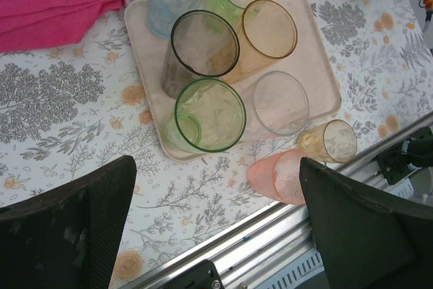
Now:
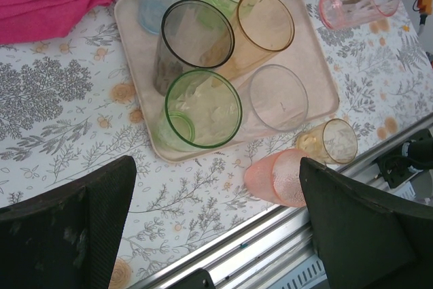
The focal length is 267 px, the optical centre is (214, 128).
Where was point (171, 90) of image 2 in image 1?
[180, 97]
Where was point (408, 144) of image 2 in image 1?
[408, 142]
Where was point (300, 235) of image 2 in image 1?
[300, 229]
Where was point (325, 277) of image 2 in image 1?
[323, 269]
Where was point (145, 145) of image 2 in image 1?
[154, 144]
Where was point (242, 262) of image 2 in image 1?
[245, 254]
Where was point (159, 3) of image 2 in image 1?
[167, 8]
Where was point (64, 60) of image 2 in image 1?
[77, 64]
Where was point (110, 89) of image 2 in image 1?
[121, 91]
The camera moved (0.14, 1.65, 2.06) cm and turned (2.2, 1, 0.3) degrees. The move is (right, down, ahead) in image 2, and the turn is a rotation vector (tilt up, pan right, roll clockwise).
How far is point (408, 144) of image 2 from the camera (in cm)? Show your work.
Same point in image 1: (408, 142)
Lens distortion: small
Without the rotation = (408, 142) rotated by (-2.2, -1, -0.3) degrees = (402, 151)
Parallax in y = 151 - 144 = 7 px, too small to triangulate
Depth ≈ 57.6 cm
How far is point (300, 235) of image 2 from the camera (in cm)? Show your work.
Same point in image 1: (300, 229)
Lens distortion: small
Without the rotation = (300, 229) rotated by (-2.2, -1, -0.3) degrees = (297, 240)
Parallax in y = 240 - 235 = 5 px, too small to triangulate
Depth ≈ 44.7 cm
